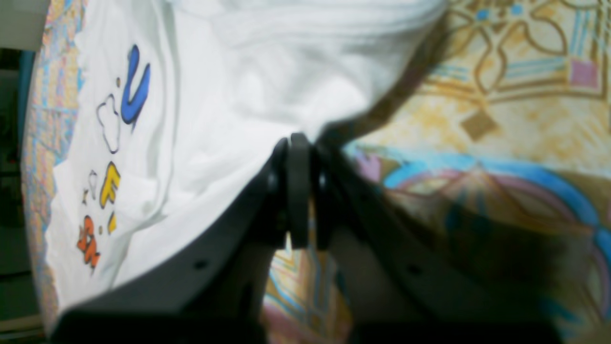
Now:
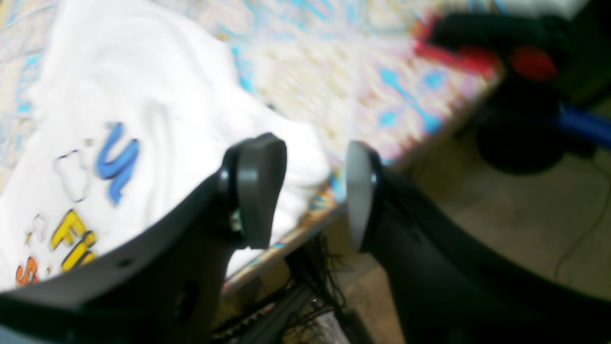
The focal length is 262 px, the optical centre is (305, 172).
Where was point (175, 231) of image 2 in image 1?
on the gripper
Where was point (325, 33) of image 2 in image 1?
out of view
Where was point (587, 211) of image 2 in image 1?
out of view
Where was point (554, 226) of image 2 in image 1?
out of view
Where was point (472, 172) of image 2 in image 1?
out of view
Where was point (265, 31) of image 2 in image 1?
out of view
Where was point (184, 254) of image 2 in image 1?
on the gripper
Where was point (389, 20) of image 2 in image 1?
out of view
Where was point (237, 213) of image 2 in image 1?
on the gripper
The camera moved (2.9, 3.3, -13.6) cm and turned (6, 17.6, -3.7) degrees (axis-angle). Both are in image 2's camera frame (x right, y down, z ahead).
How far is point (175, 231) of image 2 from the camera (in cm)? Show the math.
In image 1: it moves with the camera, so can't triangulate
Estimated depth ≈ 6.5 cm
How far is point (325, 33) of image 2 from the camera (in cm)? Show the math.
In image 1: out of view, so can't triangulate
Estimated depth ≈ 22.2 cm
